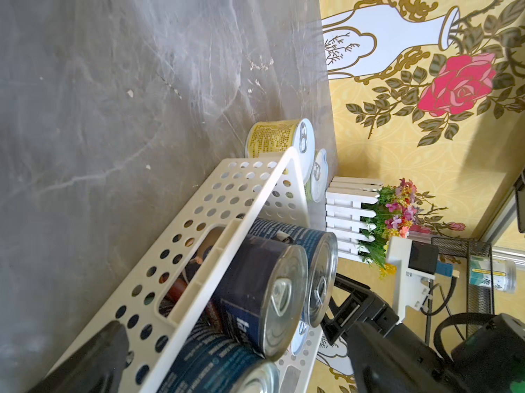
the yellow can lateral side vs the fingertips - right
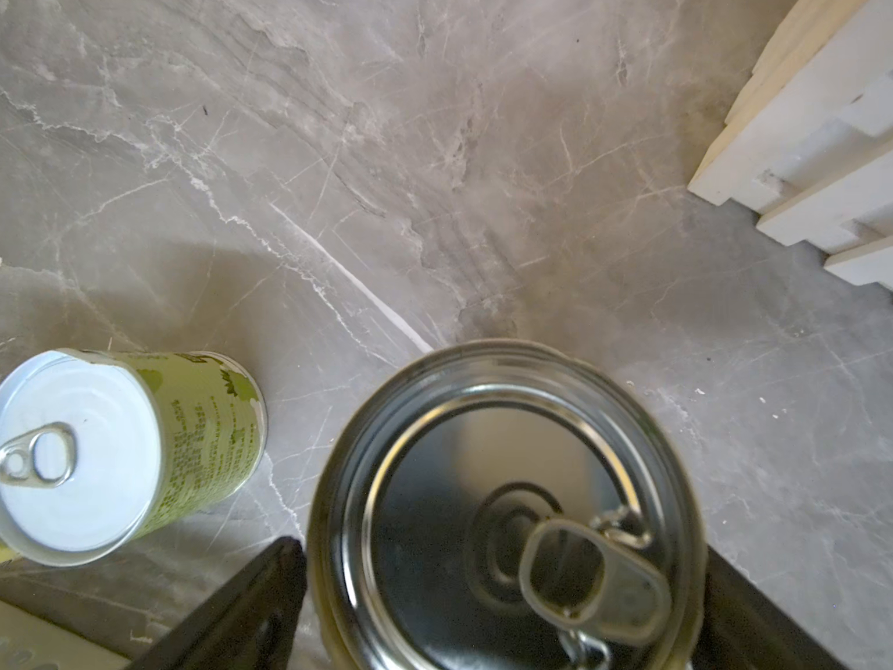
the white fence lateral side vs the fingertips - right
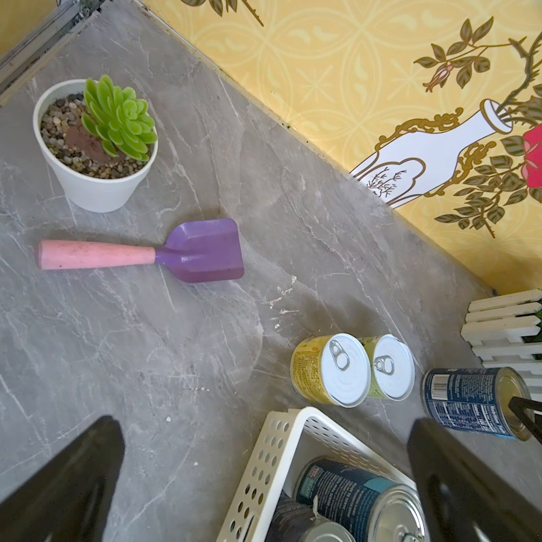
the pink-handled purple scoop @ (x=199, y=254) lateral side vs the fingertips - left
